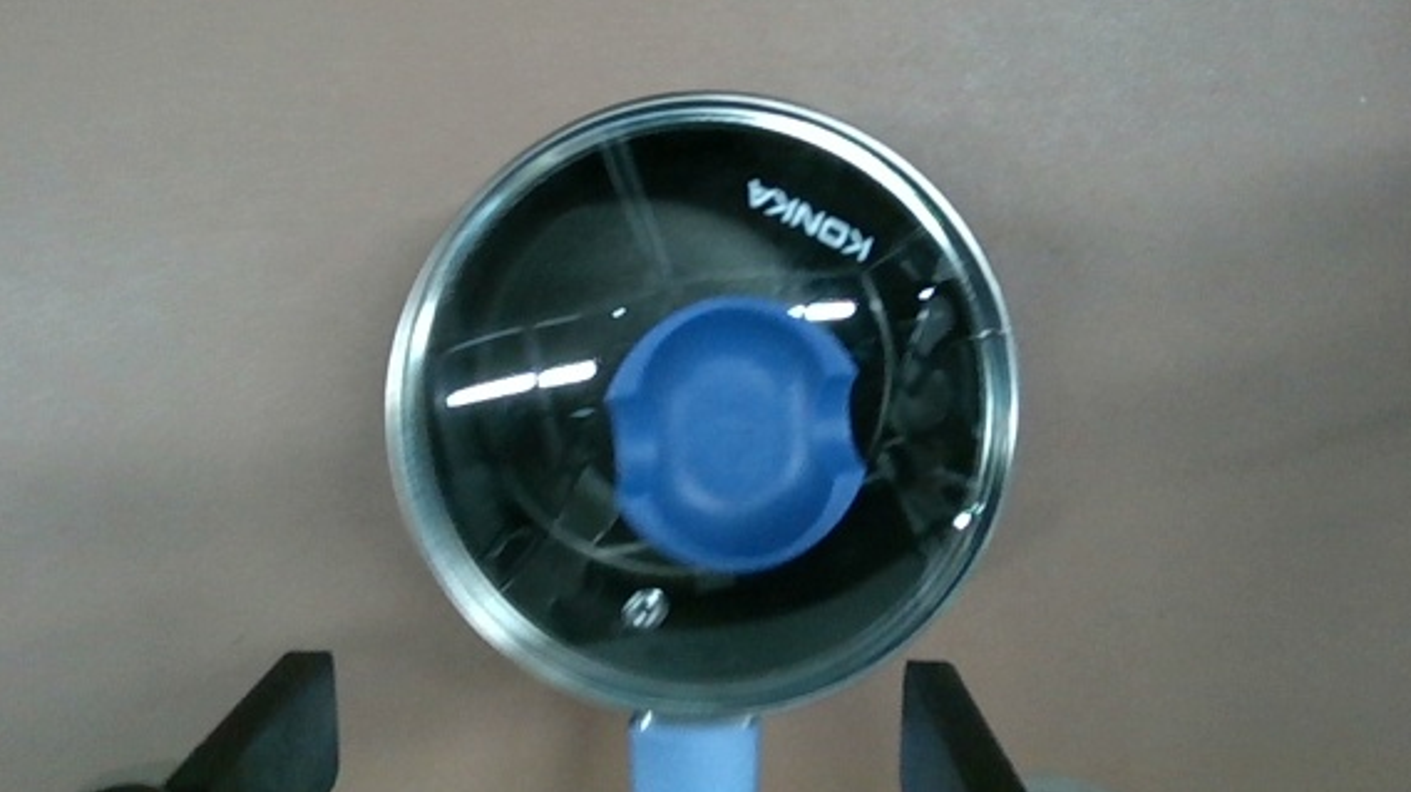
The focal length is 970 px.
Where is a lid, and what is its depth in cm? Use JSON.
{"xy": [704, 376], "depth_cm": 21.8}
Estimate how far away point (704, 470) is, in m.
0.22
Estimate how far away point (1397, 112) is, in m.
0.36
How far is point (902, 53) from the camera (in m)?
0.35
